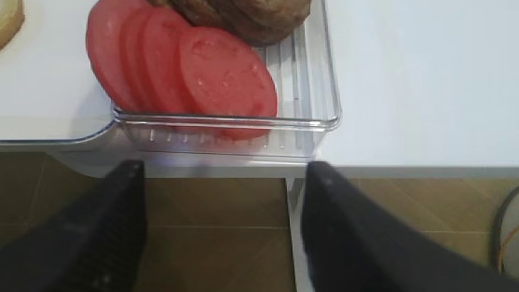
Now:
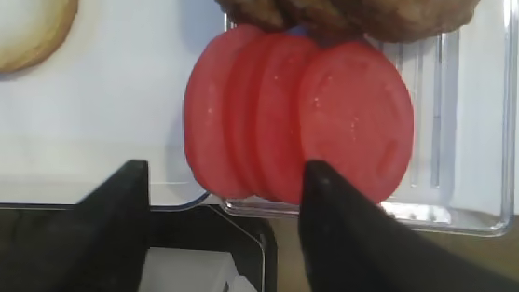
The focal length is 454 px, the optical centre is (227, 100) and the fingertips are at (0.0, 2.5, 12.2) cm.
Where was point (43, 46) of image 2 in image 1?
out of view
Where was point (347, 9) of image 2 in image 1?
[218, 6]
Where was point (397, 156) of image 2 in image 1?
[264, 113]
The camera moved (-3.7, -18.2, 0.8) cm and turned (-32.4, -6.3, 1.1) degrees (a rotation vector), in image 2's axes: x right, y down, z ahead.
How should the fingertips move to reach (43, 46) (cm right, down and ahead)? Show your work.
Same point in image 1: out of view, so can't triangulate
Depth by eye ≈ 26.1 cm
Right of the camera = (x - centre x) · depth / focal length = (43 - 227) · 26.1 / 454 = -10.6 cm
Down from the camera = (y - centre y) · depth / focal length = (46 - 100) · 26.1 / 454 = -3.1 cm
Offset = (right, down, depth) - fingertips = (-10.6, -3.1, 26.1) - (0.0, 2.5, 12.2) = (-10.6, -5.6, 13.9) cm
If I closed now, would that point be between the fingertips? no
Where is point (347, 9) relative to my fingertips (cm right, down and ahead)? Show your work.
Same point in image 1: (218, 6)
Lens distortion: small
With the camera's turn undone = (218, 6) rotated by (32.4, 6.3, -1.1) degrees = (270, -342)
Shift in y = -342 - 9 = -351 px
Pixels from centre = -342 - 100 = -442 px
Depth = (focal length · move down - pixels from centre · move ahead) / shift = (454 · (-18.2) - (-442) · 0.8) / (-351) = (-8262.8 - (-353.6)) / (-351) = -7909.2 / (-351) = 22.5 cm
Right of the camera = (x - centre x) · depth / focal length = (347 - 227) · 22.5 / 454 = 5.9 cm
Down from the camera = (y - centre y) · depth / focal length = (9 - 100) · 22.5 / 454 = -4.5 cm
Offset = (right, down, depth) - fingertips = (5.9, -4.5, 22.5) - (0.0, 2.5, 12.2) = (5.9, -7.0, 10.3) cm
If I closed now, would that point be between the fingertips? no
